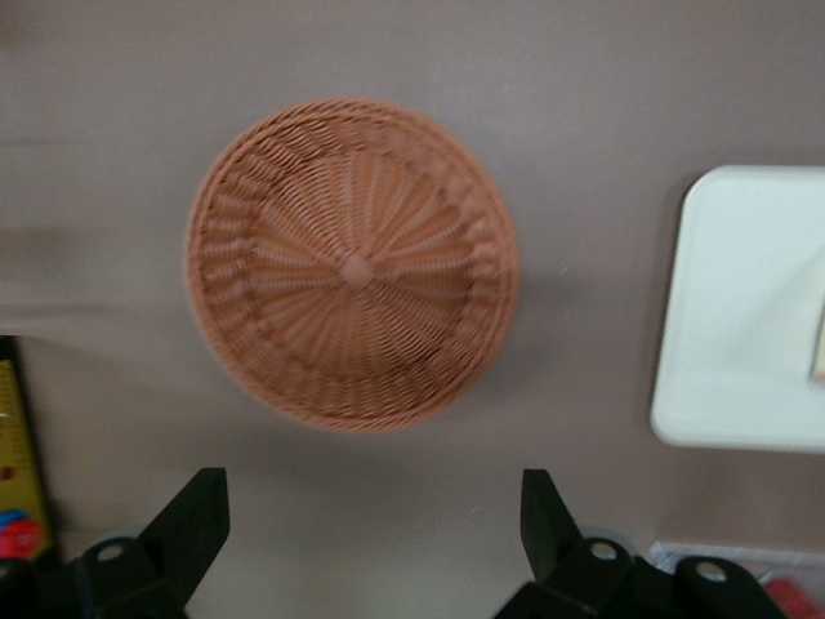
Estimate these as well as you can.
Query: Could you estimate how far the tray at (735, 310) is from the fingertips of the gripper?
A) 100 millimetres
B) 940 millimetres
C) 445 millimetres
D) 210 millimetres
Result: C) 445 millimetres
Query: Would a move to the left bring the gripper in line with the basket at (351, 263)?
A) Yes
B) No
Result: A) Yes
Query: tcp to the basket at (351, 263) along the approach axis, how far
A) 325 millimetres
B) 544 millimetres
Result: A) 325 millimetres
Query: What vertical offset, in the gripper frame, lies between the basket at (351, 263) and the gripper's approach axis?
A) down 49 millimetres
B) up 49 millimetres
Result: B) up 49 millimetres
